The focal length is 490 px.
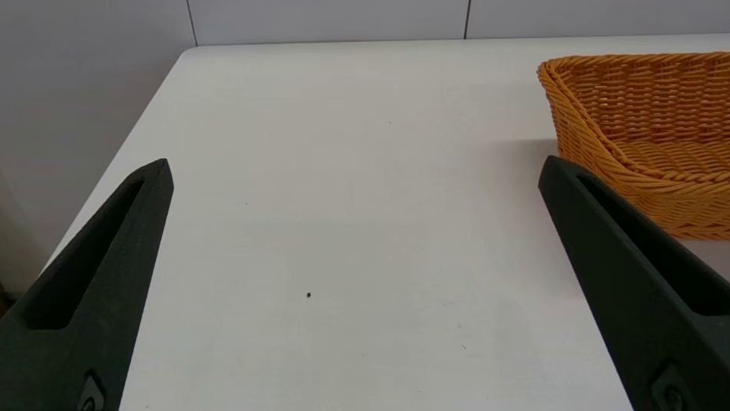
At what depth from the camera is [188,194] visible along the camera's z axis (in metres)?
0.45

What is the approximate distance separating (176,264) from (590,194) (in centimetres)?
34.8

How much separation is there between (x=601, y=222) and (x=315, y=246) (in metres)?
0.32

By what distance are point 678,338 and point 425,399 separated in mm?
248

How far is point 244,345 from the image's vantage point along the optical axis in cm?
33.2

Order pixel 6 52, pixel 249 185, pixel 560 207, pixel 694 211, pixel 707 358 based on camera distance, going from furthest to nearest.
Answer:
pixel 6 52
pixel 249 185
pixel 694 211
pixel 560 207
pixel 707 358

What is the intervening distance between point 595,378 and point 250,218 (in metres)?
0.28

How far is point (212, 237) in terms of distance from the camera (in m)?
0.41

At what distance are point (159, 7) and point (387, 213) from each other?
508mm

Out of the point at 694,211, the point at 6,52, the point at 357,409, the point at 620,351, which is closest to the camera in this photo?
the point at 620,351

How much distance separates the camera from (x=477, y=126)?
545mm

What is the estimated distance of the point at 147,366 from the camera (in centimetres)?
31.8

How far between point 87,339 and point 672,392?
9.2 cm

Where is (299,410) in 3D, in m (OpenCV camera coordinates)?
(-0.041, 0.125, 0.299)

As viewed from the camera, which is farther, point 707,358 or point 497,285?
point 497,285

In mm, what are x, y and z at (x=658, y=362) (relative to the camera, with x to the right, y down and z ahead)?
(48, 26, 85)

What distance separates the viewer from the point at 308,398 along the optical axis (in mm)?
305

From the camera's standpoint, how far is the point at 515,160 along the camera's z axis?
49.8 cm

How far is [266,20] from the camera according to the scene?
708mm

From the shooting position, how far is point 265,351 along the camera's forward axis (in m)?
0.33

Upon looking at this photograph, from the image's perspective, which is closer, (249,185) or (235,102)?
(249,185)

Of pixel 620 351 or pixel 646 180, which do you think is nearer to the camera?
pixel 620 351

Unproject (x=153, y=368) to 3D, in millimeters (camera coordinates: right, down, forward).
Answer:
(-141, 108, 317)
